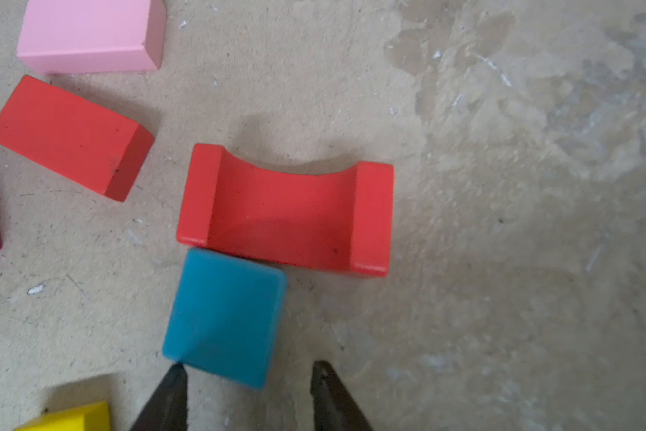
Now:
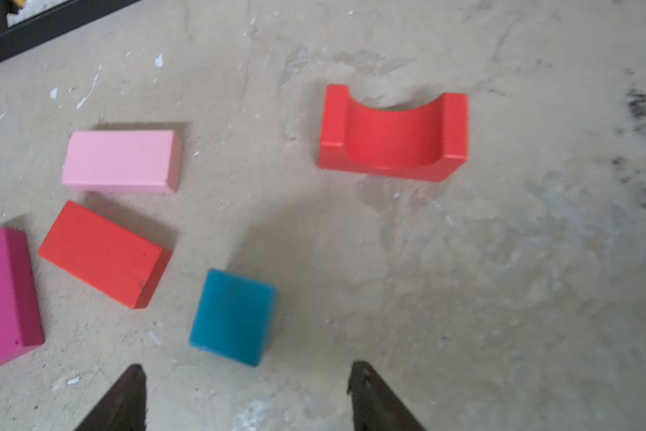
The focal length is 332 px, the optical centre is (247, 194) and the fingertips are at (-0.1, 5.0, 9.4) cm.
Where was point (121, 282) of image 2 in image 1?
[91, 167]
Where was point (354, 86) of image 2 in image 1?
out of view
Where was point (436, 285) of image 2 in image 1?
[489, 158]
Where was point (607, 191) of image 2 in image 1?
out of view
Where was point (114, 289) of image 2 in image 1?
[81, 174]
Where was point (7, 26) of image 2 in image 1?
out of view
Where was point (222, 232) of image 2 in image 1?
[216, 111]
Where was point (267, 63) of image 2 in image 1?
out of view
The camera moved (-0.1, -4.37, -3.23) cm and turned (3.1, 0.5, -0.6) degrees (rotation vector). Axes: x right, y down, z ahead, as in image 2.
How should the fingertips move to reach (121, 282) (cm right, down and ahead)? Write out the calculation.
In image 1: (91, 167)
Lens distortion: small
Without the rotation = (91, 167) rotated by (-3.1, -0.5, 0.6) degrees = (88, 183)
Disparity in y = 183 - 282 = -99 px
Pixels from centre = 183 - 194 = -11 px
Depth = (focal length * move down - pixels from centre * move ahead) / disparity = (332 * (-4.37) - (-11) * (-3.23)) / (-99) = (-1450.84 - 35.53) / (-99) = -1486.37 / (-99) = 15.0 cm
Right of the camera: about -5.7 cm
Down from the camera: about 3.8 cm
Offset = (right, down, depth) - fingertips = (-5.7, 3.8, 15.0) - (-0.1, 5.0, 9.4) = (-5.6, -1.2, 5.6) cm
Would closing now pinch that exact spot? no
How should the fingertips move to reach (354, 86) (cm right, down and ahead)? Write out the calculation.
In image 1: out of view, so can't triangulate
Depth: about 18.5 cm
Right of the camera: about 6.0 cm
Down from the camera: about -5.6 cm
Offset = (right, down, depth) - fingertips = (6.0, -5.6, 18.5) - (-0.1, 5.0, 9.4) = (6.1, -10.6, 9.1) cm
Would closing now pinch that exact spot? no
